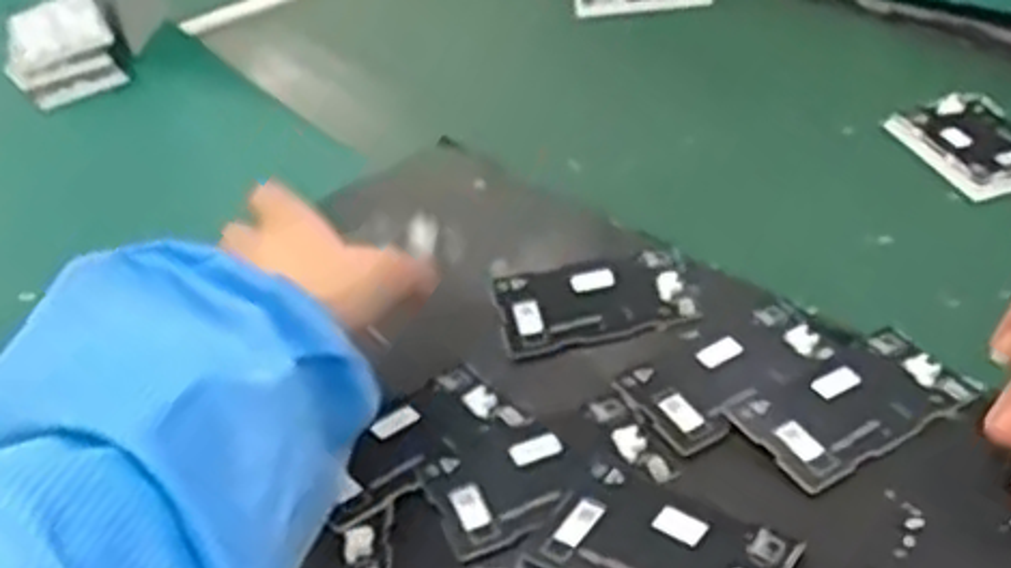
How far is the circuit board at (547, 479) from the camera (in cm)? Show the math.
Endpoints: (443, 414), (617, 467)
True span ≈ 7.8 cm
Span in pixels = √((617 - 443)² + (467 - 414)²) = 182 px
Focal length ≈ 1200 px
Distance from the camera = focal length × true span / span in pixels = 1200 × 7.8 / 182 = 51.4 cm
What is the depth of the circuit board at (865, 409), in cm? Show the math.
Endpoints: (907, 340), (782, 470)
True span ≈ 7.9 cm
Span in pixels = √((907 - 782)² + (470 - 340)²) = 180 px
Distance from the camera = focal length × true span / span in pixels = 1200 × 7.9 / 180 = 52.7 cm
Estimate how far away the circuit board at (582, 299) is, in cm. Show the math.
Endpoints: (502, 322), (684, 280)
True span ≈ 9.4 cm
Span in pixels = √((684 - 502)² + (322 - 280)²) = 187 px
Distance from the camera = focal length × true span / span in pixels = 1200 × 9.4 / 187 = 60.3 cm
